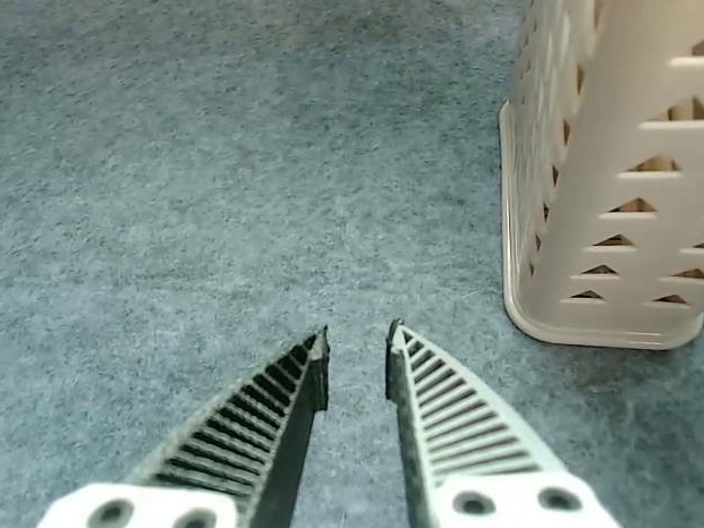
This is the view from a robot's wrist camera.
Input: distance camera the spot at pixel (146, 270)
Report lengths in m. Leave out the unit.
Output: 0.245
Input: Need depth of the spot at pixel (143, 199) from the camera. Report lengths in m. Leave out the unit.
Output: 0.271
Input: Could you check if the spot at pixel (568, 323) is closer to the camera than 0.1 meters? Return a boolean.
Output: False
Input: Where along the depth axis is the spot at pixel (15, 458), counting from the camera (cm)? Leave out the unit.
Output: 20.0
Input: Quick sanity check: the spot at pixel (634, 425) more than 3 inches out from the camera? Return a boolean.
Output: True
